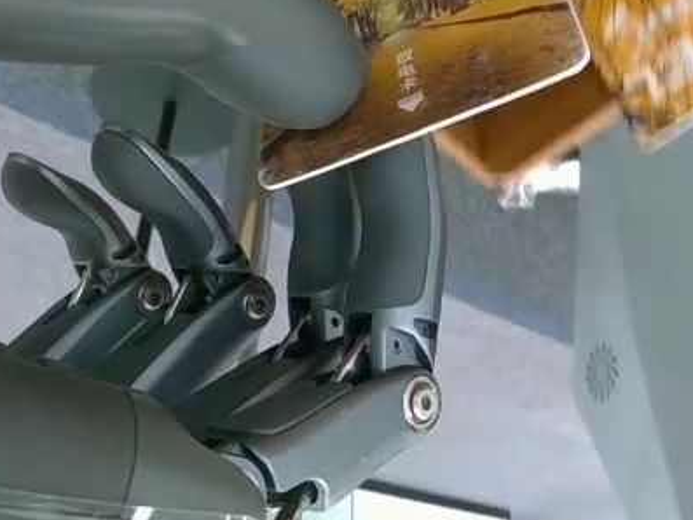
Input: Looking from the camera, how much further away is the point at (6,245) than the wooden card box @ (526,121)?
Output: approx. 1.433 m
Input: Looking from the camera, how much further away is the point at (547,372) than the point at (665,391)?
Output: approx. 1.080 m
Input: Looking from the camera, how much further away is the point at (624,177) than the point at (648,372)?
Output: approx. 0.156 m
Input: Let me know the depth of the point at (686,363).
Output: approx. 1.051 m
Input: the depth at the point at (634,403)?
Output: approx. 1.044 m
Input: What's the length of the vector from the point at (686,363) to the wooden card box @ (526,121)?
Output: approx. 0.991 m
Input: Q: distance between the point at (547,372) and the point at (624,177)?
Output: approx. 1.027 m
